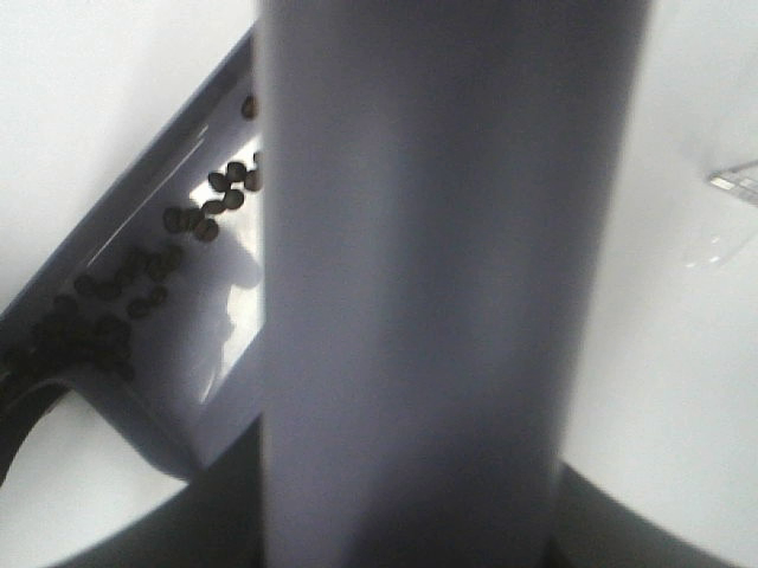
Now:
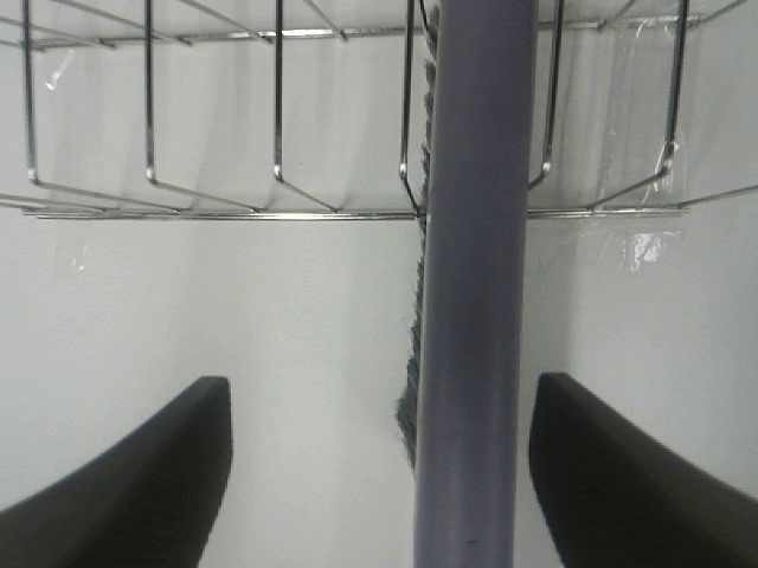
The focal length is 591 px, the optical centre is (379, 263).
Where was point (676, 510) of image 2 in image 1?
on the gripper
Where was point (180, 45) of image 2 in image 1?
out of view
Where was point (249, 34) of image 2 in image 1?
out of view
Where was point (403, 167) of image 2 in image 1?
out of view
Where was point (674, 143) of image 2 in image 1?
out of view
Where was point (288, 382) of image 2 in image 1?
out of view
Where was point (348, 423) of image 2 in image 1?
out of view
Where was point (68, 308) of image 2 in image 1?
[695, 291]
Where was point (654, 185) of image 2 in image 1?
out of view
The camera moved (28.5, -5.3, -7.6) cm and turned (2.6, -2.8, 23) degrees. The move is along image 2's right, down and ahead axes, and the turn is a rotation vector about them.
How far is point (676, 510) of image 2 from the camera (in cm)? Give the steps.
Same point in image 1: it moves with the camera, so can't triangulate
Depth ≈ 7.2 cm
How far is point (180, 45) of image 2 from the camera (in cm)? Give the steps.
Same point in image 1: out of view, so can't triangulate
Depth ≈ 28.0 cm
